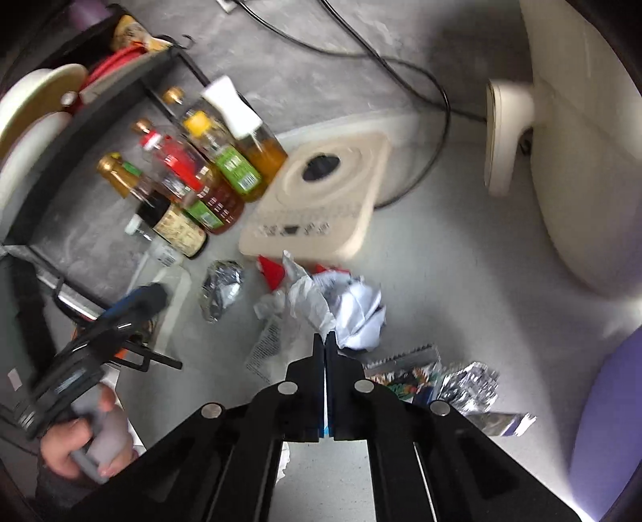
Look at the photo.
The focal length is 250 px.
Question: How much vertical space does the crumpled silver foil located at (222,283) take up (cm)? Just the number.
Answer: 4.2

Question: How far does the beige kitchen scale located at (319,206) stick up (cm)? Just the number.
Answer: 4.1

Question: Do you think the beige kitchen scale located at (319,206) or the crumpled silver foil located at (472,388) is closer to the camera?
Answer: crumpled silver foil

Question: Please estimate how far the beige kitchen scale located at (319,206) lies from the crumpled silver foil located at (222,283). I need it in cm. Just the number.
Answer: 14.3

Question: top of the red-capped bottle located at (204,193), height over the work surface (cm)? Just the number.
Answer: 20.7

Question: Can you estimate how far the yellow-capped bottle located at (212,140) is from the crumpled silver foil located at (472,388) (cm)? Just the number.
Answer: 42.5

